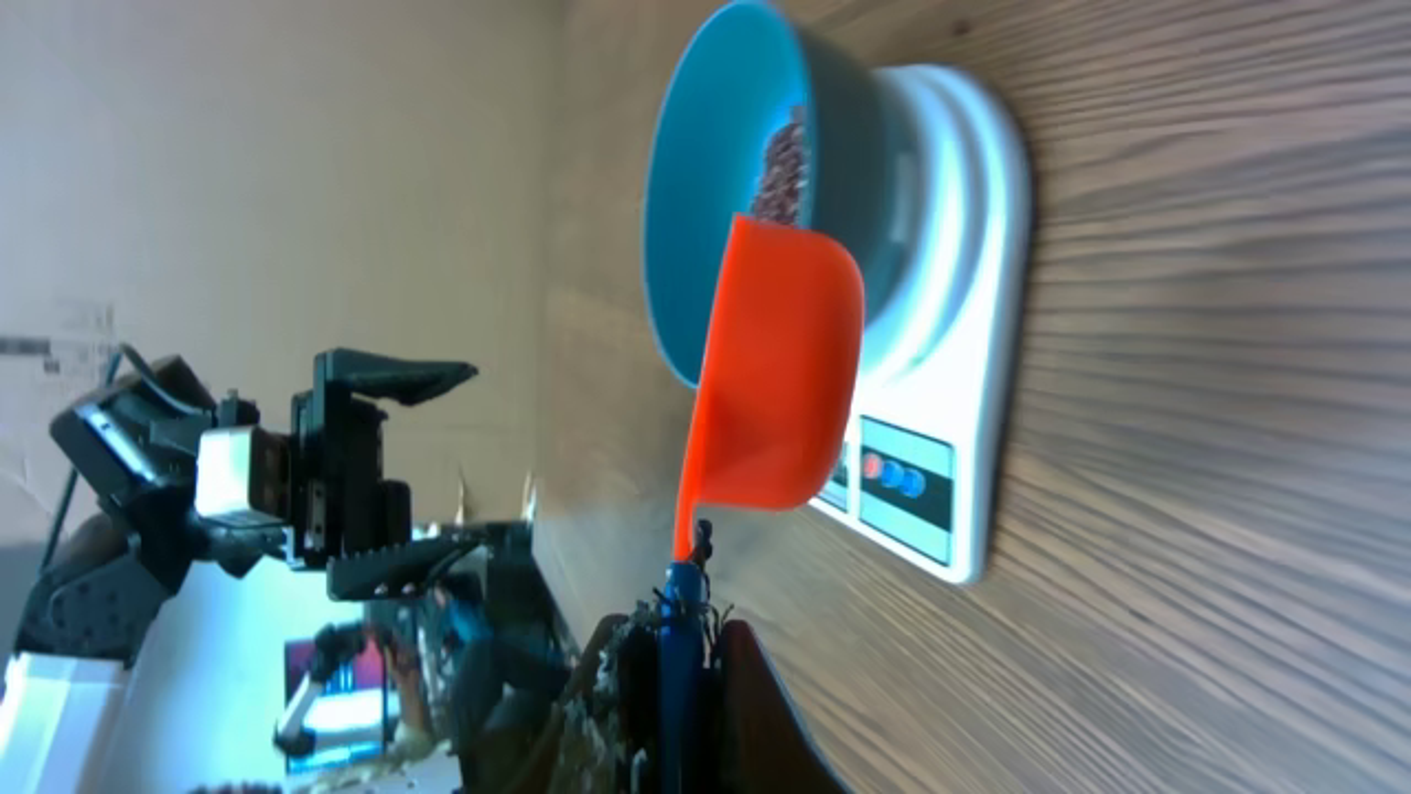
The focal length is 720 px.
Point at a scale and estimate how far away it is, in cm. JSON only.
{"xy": [909, 492], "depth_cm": 32.1}
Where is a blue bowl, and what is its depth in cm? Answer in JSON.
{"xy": [757, 69], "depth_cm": 34.5}
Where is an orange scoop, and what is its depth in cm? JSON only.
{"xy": [785, 316], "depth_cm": 13.4}
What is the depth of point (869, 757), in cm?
37.3
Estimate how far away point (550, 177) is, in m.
1.027
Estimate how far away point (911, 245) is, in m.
0.288
